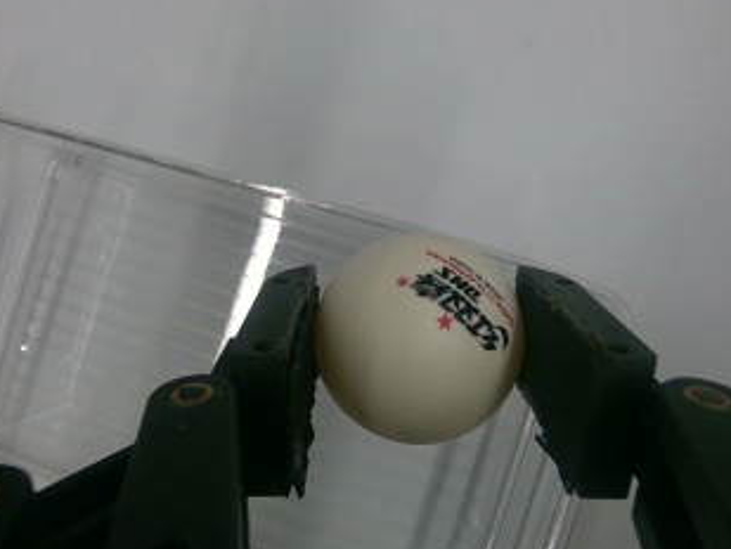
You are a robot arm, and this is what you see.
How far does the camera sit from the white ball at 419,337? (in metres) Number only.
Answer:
0.071
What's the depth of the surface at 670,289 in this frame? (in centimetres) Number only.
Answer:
21.6
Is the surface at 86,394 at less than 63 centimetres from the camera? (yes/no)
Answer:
Yes
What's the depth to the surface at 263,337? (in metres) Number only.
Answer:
0.074
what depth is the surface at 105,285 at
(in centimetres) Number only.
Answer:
25.8
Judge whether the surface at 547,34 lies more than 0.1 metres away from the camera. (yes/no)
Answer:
Yes
